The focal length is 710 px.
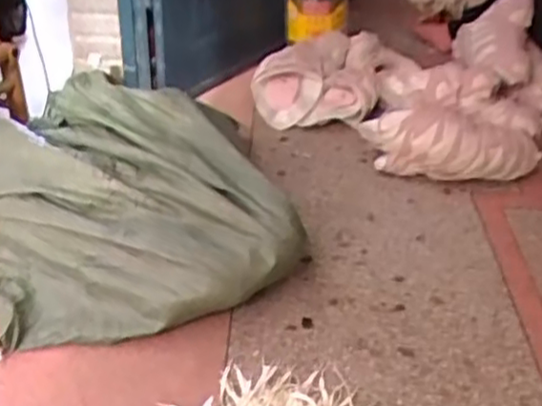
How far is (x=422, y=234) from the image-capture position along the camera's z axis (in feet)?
5.272

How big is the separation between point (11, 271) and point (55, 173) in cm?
20.8

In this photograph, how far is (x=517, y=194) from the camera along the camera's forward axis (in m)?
1.780

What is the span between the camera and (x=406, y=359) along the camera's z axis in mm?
1255

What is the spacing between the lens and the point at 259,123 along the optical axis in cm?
198.0

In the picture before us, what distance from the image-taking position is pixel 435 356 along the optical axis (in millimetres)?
1273

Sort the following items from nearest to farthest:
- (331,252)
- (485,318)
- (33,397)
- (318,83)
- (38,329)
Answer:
(33,397) < (38,329) < (485,318) < (331,252) < (318,83)

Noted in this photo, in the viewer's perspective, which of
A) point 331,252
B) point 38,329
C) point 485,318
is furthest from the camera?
point 331,252

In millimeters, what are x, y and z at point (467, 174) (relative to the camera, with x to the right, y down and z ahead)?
(489, -70, 1783)

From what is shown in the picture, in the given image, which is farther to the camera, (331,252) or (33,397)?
(331,252)

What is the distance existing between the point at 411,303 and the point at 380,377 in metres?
0.217

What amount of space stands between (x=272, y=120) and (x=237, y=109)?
13.3 centimetres

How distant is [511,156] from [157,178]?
3.130ft

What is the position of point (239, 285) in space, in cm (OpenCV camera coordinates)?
(-5.4, 14.4, 124.0)

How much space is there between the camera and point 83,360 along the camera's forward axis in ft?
3.943

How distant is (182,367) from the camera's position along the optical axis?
1.193m

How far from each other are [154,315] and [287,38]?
1338mm

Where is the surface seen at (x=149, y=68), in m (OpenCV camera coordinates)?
(-0.335, -0.372, 1.948)

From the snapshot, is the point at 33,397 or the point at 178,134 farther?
the point at 178,134

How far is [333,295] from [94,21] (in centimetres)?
99.9

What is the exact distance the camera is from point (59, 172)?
4.403ft

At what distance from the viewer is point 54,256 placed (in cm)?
133.4

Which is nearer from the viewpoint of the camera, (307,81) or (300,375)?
(300,375)
